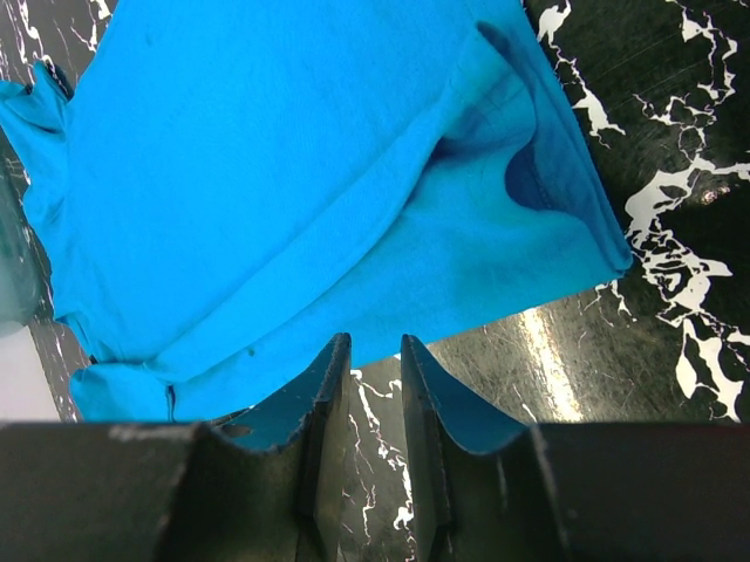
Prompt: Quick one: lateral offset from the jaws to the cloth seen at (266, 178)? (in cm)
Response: Something like 7.0 centimeters to the left.

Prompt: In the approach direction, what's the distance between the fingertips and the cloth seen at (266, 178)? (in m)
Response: 0.159 meters from the fingertips.

